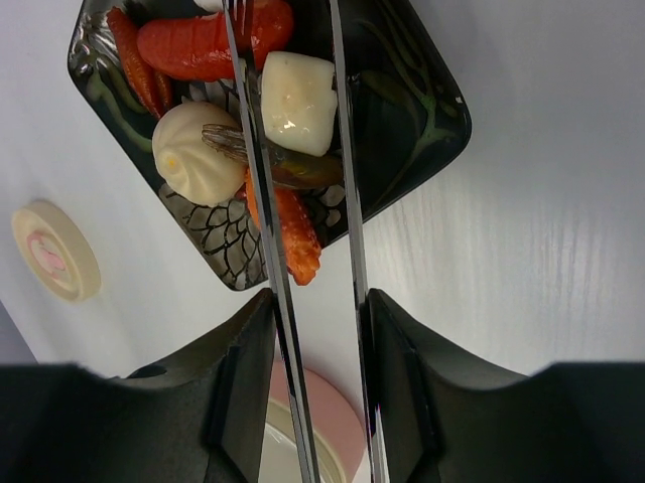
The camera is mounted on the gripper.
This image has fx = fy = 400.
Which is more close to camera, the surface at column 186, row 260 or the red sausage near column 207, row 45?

The red sausage near column 207, row 45.

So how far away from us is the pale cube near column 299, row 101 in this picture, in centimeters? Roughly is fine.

Roughly 17cm.

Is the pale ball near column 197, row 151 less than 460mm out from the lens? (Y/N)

Y.

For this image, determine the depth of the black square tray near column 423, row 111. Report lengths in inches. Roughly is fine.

Roughly 6in.

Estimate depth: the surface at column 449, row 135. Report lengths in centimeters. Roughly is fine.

Roughly 16cm.

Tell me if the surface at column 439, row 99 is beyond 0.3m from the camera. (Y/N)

N.

